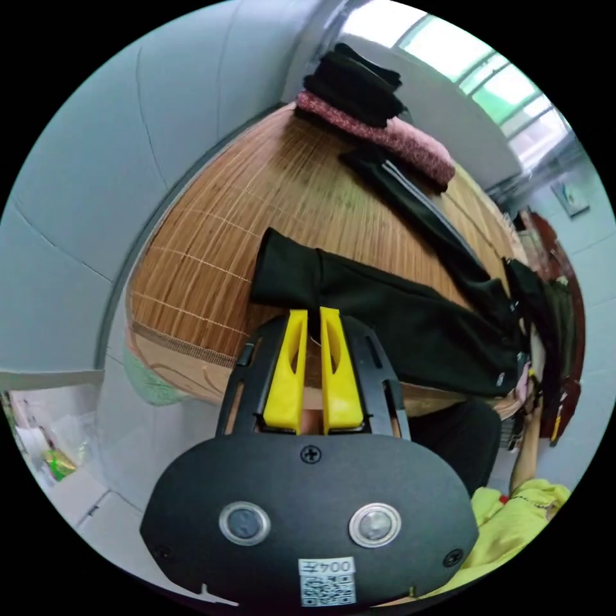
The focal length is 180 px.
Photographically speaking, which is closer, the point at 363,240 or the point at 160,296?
the point at 160,296

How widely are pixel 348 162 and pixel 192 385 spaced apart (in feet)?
2.329

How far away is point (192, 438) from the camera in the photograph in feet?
2.356

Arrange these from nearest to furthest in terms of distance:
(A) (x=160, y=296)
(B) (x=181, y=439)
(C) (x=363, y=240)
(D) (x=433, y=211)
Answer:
(A) (x=160, y=296)
(C) (x=363, y=240)
(D) (x=433, y=211)
(B) (x=181, y=439)

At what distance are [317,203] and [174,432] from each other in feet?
3.941

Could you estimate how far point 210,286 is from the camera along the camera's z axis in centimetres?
24.3

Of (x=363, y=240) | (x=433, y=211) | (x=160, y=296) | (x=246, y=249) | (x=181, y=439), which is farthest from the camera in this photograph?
(x=181, y=439)

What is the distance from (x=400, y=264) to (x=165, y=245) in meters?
0.483

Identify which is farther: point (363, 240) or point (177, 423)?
point (177, 423)

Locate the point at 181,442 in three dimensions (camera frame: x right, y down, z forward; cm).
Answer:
(-70.2, 70.1, 68.5)

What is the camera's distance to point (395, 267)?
0.390m

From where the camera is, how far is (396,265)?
0.391 meters

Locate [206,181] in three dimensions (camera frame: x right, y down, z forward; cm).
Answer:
(-19.8, -25.5, 26.0)

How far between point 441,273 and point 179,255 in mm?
633

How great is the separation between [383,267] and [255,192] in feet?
1.022

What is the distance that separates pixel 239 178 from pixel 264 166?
0.237 feet

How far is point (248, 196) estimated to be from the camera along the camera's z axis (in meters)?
0.285

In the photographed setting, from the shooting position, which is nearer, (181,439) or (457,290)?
(457,290)

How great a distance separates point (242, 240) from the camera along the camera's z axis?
27.2 cm

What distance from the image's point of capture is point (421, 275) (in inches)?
16.36

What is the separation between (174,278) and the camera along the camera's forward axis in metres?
0.220

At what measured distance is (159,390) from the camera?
33.6 centimetres

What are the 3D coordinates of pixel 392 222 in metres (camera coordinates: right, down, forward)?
(0.224, -0.248, 0.424)
